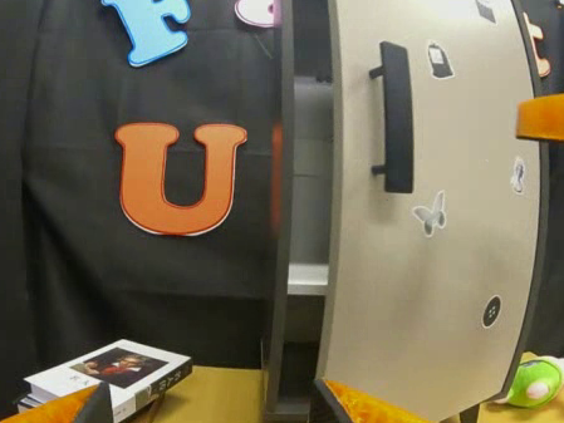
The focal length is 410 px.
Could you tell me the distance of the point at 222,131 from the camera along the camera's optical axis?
0.898 meters

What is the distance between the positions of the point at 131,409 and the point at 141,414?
8.6 cm

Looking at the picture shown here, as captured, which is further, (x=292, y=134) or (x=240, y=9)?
(x=240, y=9)

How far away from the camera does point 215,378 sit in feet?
2.571

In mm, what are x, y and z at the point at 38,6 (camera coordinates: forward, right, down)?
(835, -657, -665)

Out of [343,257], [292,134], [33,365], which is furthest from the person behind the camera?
[33,365]

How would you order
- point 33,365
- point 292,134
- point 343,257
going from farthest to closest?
point 33,365 → point 292,134 → point 343,257

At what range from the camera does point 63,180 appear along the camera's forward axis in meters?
0.838

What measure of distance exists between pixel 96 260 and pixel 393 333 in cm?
72.7

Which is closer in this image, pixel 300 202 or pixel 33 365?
pixel 300 202

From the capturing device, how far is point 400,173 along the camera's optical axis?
30.8 cm

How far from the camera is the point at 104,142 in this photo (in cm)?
86.6

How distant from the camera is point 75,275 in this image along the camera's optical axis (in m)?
0.848

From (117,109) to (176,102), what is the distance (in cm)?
14.7

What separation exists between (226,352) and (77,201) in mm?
527

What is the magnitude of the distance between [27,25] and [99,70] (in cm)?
27.8

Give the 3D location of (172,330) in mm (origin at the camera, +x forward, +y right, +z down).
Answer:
(856, -244, 312)

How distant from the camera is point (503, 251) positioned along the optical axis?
16.27 inches

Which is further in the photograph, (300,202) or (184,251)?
(184,251)

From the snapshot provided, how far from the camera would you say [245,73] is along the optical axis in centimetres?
93.7

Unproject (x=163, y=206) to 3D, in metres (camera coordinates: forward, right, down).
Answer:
(0.863, -0.261, -0.013)

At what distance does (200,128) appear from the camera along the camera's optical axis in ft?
2.937

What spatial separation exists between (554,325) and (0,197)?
1.546 meters
